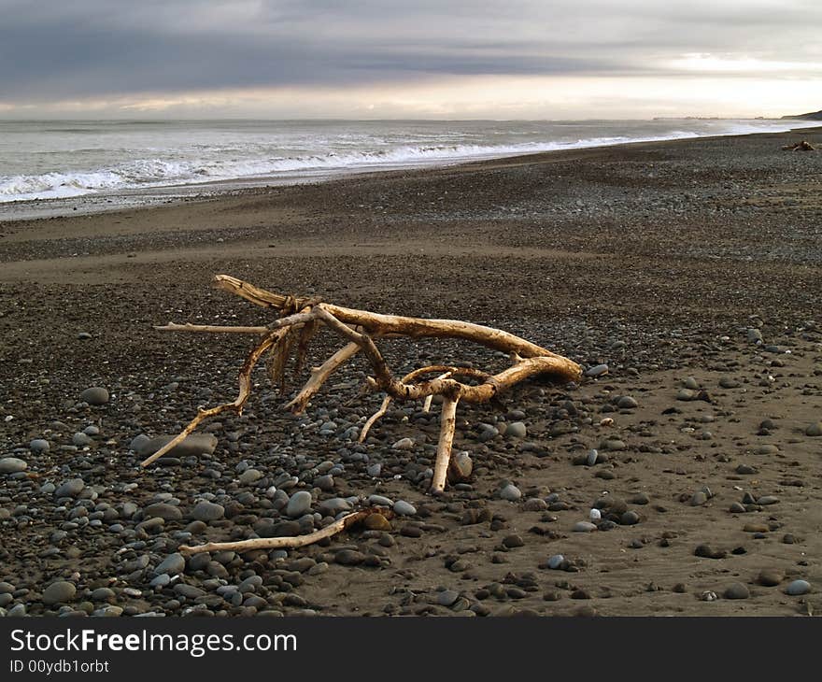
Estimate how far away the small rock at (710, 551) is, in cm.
412.1
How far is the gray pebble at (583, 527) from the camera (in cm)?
453.5
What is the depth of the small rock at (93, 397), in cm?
683.6
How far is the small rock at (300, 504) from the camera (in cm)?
487.1
